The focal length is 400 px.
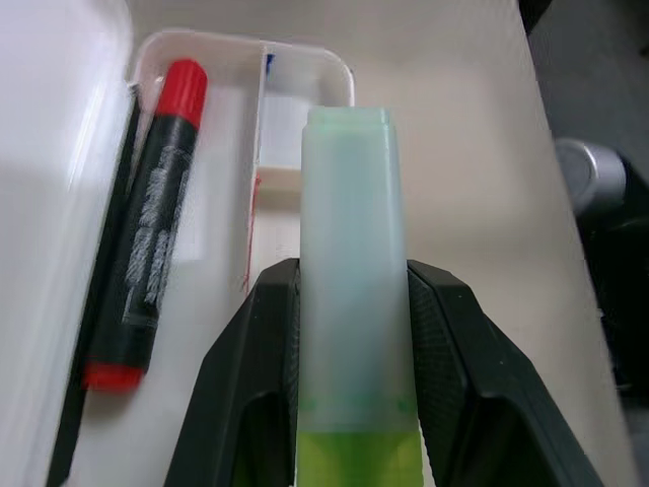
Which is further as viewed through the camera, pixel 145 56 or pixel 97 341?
pixel 145 56

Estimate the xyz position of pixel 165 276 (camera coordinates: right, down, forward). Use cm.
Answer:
(-5.3, 1.0, 13.3)

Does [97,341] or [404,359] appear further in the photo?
[97,341]

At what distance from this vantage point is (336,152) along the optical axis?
10.1 cm

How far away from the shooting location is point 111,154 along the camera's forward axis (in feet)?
0.482

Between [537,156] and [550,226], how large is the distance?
0.113 ft

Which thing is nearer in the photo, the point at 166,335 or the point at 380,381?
the point at 380,381

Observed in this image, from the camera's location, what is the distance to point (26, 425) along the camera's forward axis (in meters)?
0.114

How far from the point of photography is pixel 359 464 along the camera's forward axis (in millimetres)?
76

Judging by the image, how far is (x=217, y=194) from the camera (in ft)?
0.480

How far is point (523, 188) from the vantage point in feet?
0.554

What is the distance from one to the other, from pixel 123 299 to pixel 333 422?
81mm

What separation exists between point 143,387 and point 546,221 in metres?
0.162

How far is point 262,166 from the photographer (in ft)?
0.482

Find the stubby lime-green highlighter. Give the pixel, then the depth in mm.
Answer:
[350, 294], 85 mm

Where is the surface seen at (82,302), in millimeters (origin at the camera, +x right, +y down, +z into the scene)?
(-78, 19, 128)

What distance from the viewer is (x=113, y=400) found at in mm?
120

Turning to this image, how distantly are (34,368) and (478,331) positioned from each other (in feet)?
0.417
